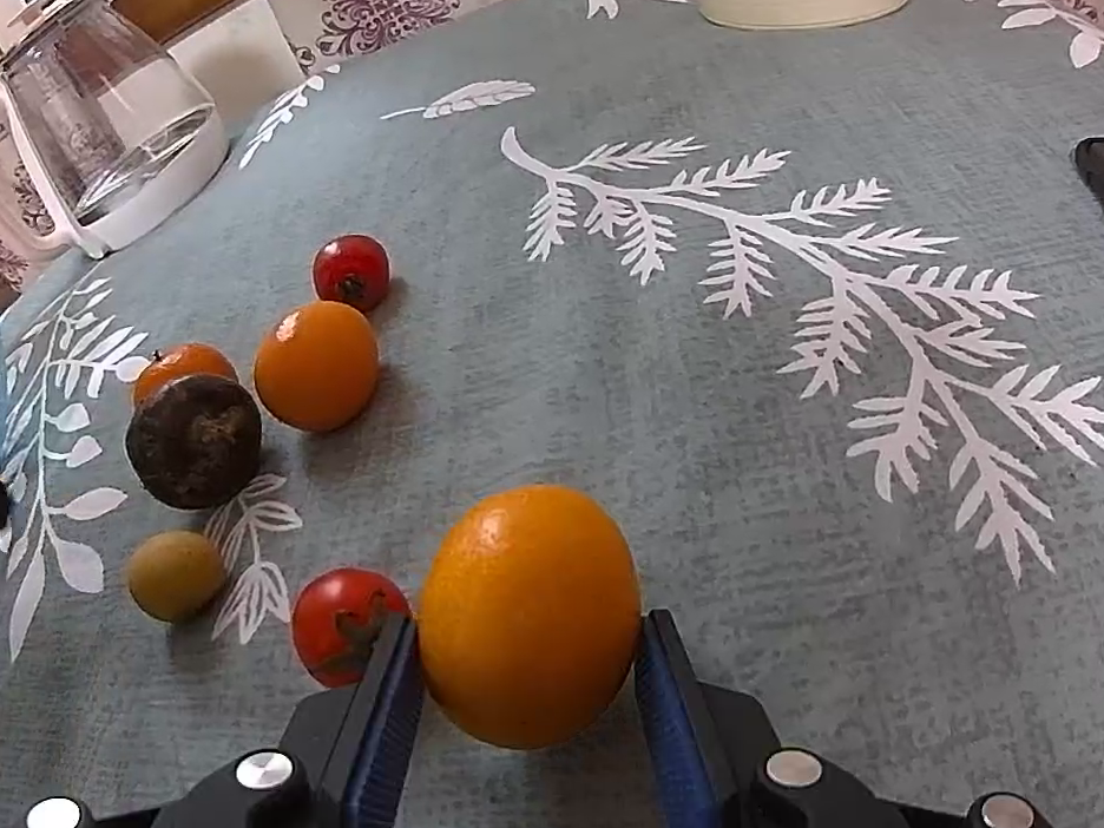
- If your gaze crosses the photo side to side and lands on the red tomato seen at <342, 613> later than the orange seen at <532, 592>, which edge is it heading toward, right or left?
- Left
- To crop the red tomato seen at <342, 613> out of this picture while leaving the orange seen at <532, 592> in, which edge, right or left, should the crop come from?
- Left
